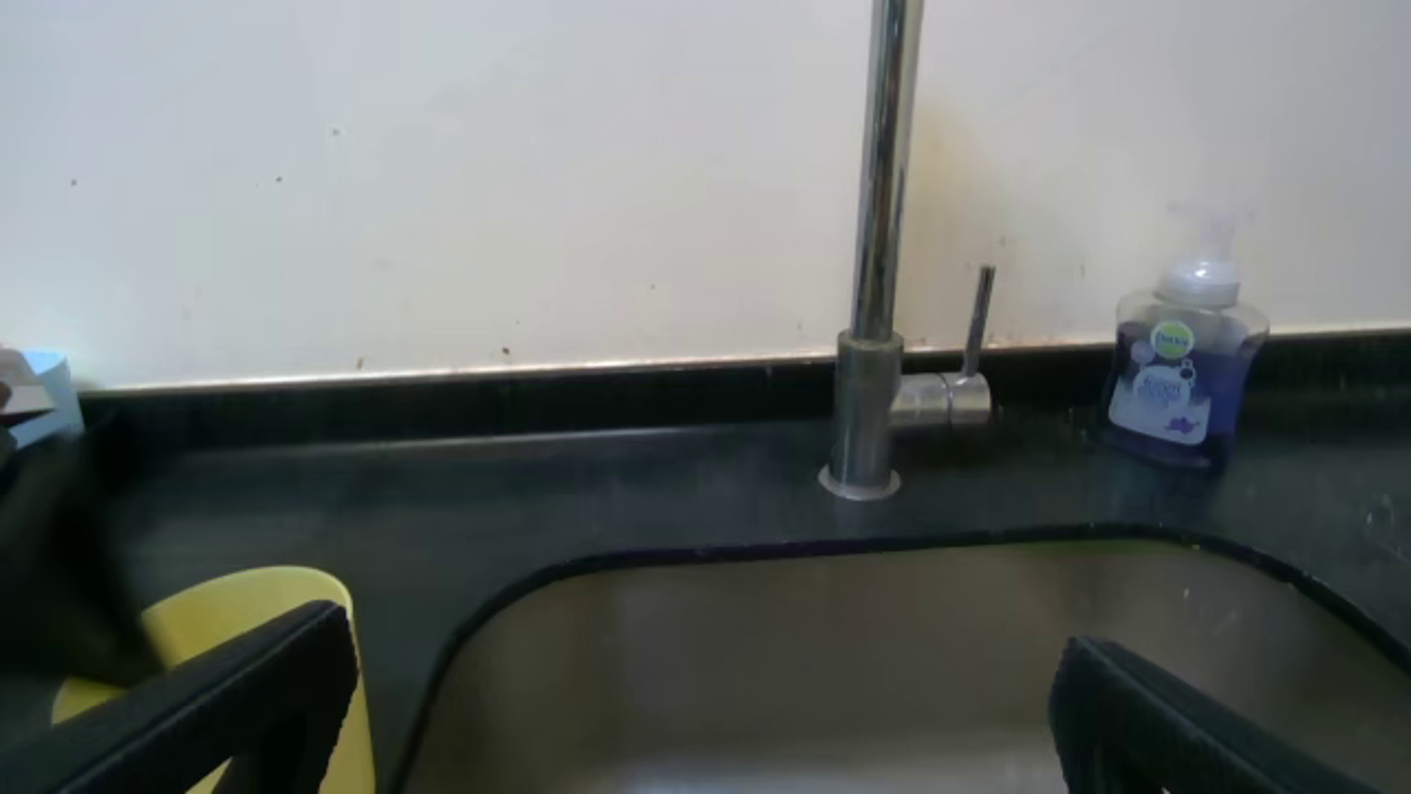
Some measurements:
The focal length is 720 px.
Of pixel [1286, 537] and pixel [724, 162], pixel [724, 162] is higher.
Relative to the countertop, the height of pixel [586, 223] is 14.1cm.
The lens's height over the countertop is 24.7cm.
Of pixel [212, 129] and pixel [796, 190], pixel [796, 190] is lower.
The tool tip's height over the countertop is 17.1cm.
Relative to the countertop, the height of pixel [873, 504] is 0.0cm.
